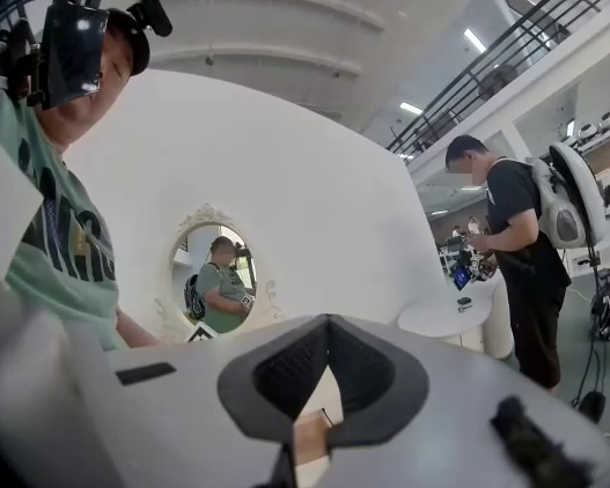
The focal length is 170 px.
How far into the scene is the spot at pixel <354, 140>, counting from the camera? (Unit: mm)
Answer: About 1376 mm
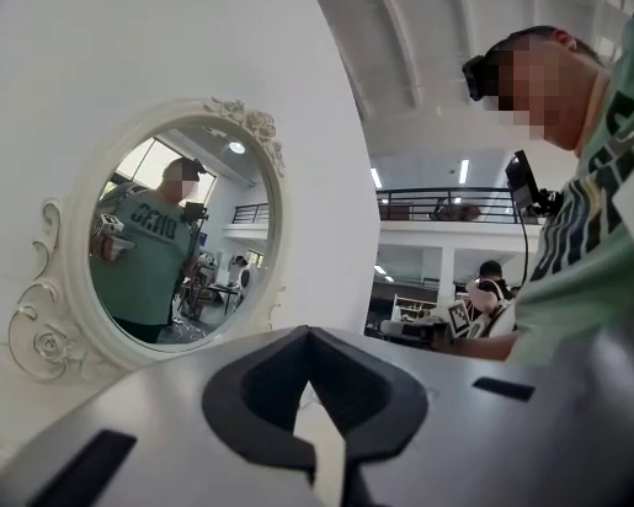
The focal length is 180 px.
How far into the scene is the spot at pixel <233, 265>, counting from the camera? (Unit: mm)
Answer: About 488 mm
